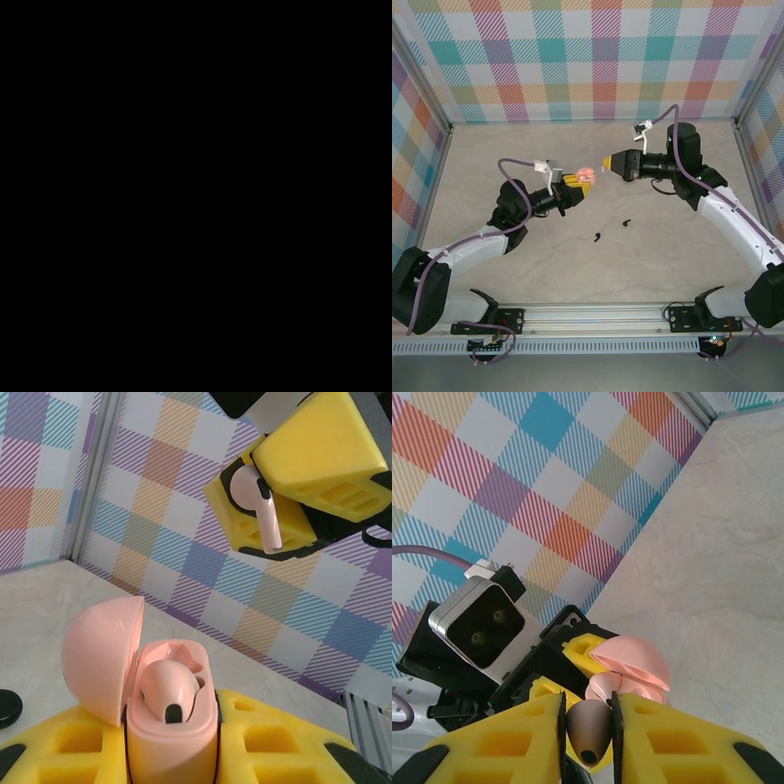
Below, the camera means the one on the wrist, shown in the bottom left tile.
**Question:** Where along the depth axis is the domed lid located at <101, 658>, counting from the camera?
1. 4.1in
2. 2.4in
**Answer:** 2

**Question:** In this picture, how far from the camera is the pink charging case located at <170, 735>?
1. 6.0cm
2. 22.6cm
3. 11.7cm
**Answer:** 1

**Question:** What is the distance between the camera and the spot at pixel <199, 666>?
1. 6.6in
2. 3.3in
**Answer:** 2

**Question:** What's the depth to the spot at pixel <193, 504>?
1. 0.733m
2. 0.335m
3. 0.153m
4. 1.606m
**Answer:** 1

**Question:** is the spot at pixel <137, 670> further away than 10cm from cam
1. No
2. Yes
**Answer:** 1

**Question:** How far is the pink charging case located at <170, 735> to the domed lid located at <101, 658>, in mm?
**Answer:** 20mm

